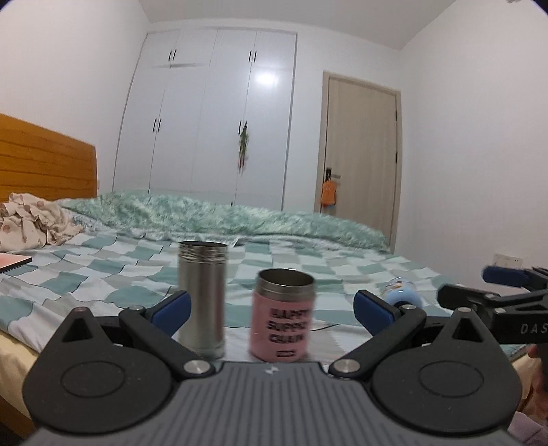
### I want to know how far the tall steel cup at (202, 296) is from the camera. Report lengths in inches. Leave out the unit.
11.2

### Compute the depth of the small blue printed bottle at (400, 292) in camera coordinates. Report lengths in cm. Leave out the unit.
41.6

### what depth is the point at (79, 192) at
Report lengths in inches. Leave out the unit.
60.8

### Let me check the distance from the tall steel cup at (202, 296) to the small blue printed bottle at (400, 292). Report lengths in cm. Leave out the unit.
34.2

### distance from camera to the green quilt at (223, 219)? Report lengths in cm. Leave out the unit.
122.5

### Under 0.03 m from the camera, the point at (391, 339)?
No.

